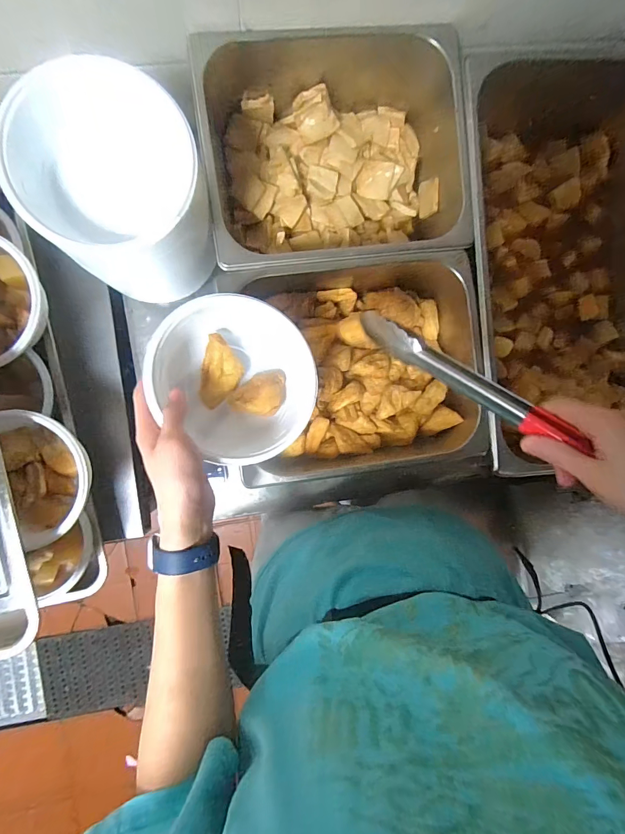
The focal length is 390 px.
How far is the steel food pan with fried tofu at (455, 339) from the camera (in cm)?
52.7
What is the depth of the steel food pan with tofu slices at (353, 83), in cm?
51.8
